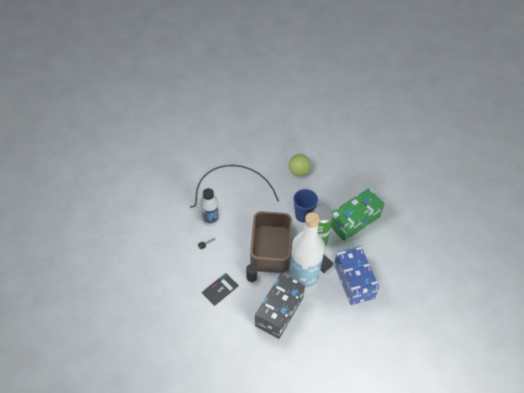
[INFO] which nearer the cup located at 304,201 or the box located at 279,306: the box
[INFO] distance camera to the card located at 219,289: 1.52 meters
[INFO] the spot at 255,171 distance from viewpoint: 1.75 meters
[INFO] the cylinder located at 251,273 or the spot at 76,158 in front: the cylinder located at 251,273
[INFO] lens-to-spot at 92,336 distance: 1.45 meters
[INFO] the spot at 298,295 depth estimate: 1.44 meters
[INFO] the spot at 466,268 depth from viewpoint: 1.57 meters
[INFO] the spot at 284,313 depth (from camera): 1.41 meters
